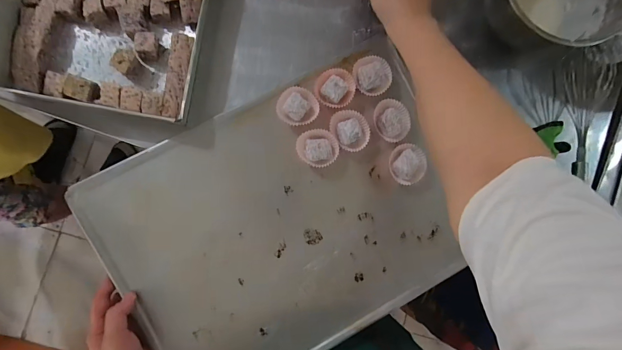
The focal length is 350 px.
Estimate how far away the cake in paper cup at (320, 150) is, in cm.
42.9
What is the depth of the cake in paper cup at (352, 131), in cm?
44.0
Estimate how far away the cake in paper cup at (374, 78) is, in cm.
44.3
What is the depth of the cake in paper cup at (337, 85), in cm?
43.9
